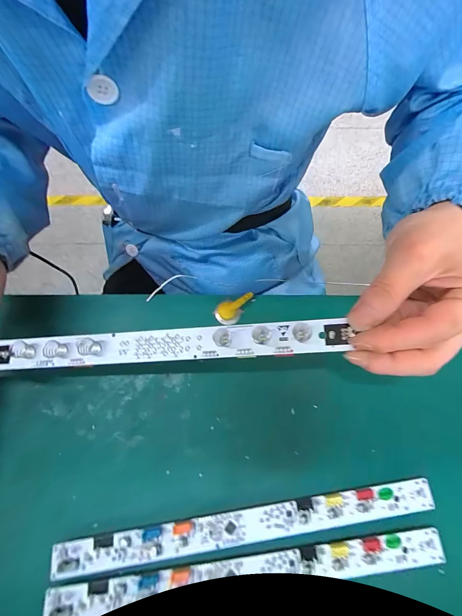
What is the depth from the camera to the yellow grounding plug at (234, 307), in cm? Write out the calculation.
Edges: (214, 312), (253, 298)
Physical size parallel to the image plane ~ 4.1 cm
Size in the image = sqrt((253 - 214)**2 + (312 - 298)**2) = 41 px
Focal length ~ 290 px
Depth = focal length * physical size / size in the image = 290 * 4.1 / 41 = 29.0 cm
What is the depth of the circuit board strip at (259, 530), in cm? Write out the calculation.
Edges: (51, 564), (431, 492)
Physical size parallel to the image plane ~ 30.0 cm
Size in the image = sqrt((431 - 51)**2 + (564 - 492)**2) = 387 px
Depth = focal length * physical size / size in the image = 290 * 30.0 / 387 = 22.5 cm
